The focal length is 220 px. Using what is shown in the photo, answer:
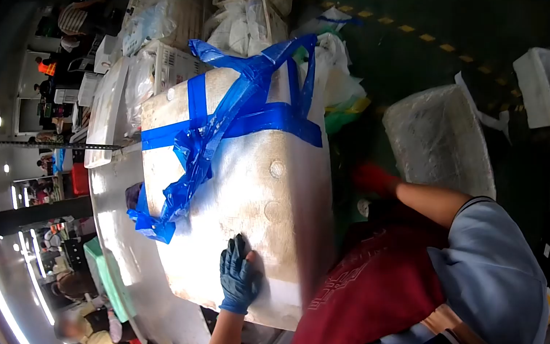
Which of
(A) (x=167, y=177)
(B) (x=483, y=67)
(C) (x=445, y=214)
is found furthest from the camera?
(B) (x=483, y=67)

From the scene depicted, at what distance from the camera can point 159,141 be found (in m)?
0.51

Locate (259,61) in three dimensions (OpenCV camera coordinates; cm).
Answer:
(-3.0, -19.2, 35.5)

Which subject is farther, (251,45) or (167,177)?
(251,45)

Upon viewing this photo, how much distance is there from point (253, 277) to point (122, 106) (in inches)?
41.50

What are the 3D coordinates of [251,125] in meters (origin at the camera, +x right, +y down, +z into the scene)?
(-0.043, -0.082, 0.390)

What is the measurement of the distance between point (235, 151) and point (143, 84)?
31.70 inches

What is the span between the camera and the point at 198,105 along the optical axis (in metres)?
0.44

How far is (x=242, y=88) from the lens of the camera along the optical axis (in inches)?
14.12

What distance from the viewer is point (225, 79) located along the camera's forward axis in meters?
0.41

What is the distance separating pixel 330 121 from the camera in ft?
3.36

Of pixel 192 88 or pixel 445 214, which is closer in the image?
pixel 445 214

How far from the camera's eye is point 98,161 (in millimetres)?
876

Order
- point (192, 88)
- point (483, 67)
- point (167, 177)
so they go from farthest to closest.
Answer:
1. point (483, 67)
2. point (167, 177)
3. point (192, 88)

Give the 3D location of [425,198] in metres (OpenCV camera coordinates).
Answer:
(0.279, 0.050, 0.345)

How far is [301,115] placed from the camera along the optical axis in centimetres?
40.9

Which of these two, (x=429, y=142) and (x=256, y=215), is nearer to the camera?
(x=256, y=215)

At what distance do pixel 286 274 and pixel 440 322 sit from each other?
0.31 meters

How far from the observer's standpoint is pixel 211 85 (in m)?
0.42

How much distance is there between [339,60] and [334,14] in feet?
1.48

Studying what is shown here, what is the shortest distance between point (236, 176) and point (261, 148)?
0.252ft

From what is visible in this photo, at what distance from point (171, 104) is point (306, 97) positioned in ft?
1.04

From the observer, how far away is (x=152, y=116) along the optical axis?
516 millimetres
